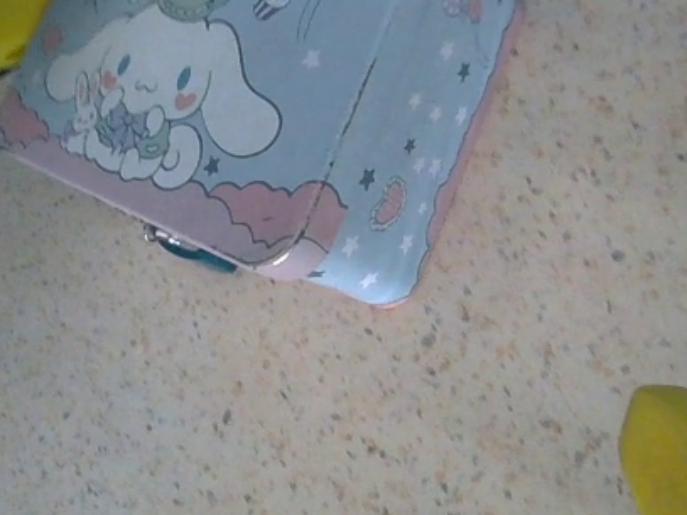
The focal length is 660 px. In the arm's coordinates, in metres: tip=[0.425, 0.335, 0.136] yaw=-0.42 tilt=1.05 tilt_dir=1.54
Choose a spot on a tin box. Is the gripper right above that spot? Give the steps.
Tin box: at (252, 34)
Going straight down, the gripper lands at: (541, 464)
Offset right in the image ≈ -0.044 m
Offset up in the image ≈ 0.117 m
Image right, in the arm's axes = (cos(yaw), sin(yaw)) = (cos(-0.42), sin(-0.42)) = (0.913, -0.408)
Image up, in the arm's axes = (-sin(yaw), cos(yaw)) = (0.408, 0.913)
Move = offset right * image right + offset up * image up = -0.044 * (0.913, -0.408) + 0.117 * (0.408, 0.913) = (0.008, 0.125) m
Goal = tip + move = (0.425, 0.335) + (0.008, 0.125) = (0.433, 0.460) m
Length of the move = sqrt(0.008^2 + 0.125^2) = 0.125 m
Lined up (within 0.02 m)? 0.125 >= 0.02, so no
